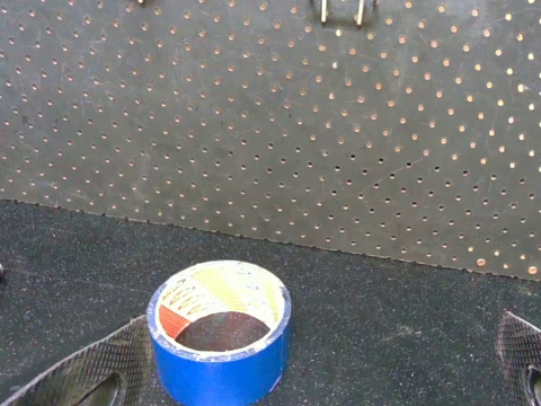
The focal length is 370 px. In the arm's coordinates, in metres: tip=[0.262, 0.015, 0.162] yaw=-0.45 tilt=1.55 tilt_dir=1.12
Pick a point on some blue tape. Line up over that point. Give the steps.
Blue tape: at (220, 332)
Spot straight below the gripper: below the picture
Error right in the picture: about -0.067 m
Error up in the picture: about 0.125 m
Picture right, in the arm's axes = (cos(yaw), sin(yaw)) = (cos(-0.45), sin(-0.45)) = (0.900, -0.435)
Picture up, in the arm's axes = (-sin(yaw), cos(yaw)) = (0.435, 0.900)
Move = error right * picture right + error up * picture up = -0.067 * (0.900, -0.435) + 0.125 * (0.435, 0.900) = (-0.006, 0.142) m
New position = tip + move = (0.262, 0.015) + (-0.006, 0.142) = (0.256, 0.157) m
Length of the move = sqrt((-0.006)^2 + 0.142^2) = 0.142 m
Lined up before moving (within 0.02 m)? 0.142 >= 0.02, so no
